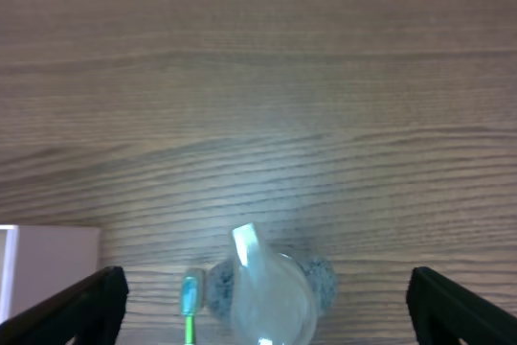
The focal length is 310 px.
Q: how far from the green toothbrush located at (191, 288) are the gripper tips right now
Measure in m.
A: 0.189m in a straight line.
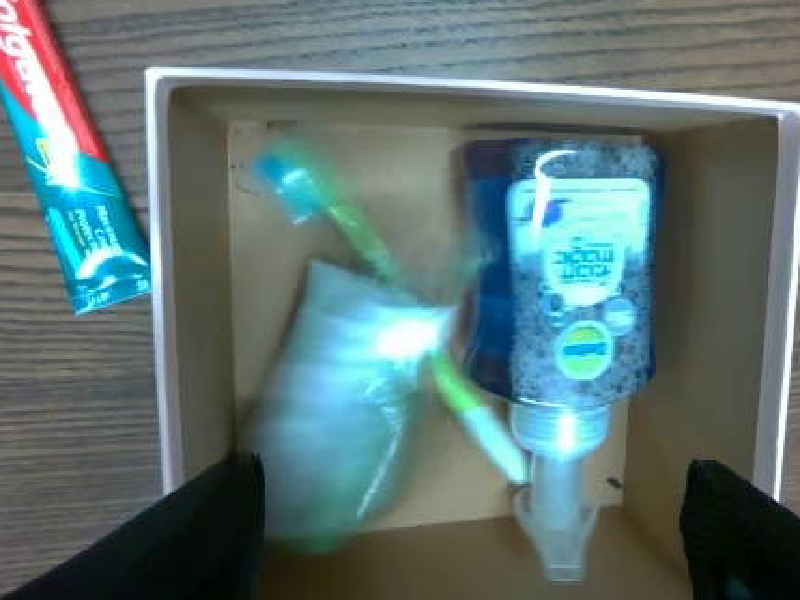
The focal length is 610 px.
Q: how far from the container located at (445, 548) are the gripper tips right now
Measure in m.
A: 0.192m in a straight line.
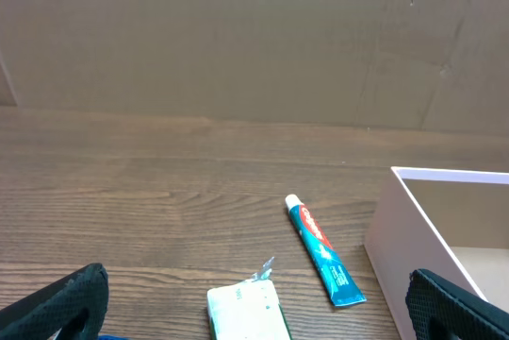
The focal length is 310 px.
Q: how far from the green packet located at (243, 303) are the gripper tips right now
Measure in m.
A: 0.161m in a straight line.
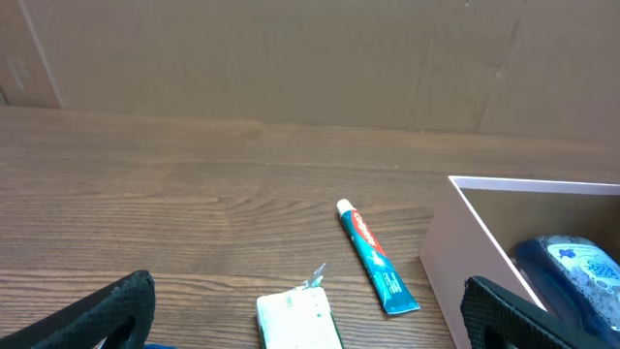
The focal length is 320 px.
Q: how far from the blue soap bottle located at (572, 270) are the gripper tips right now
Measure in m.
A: 0.297m in a straight line.
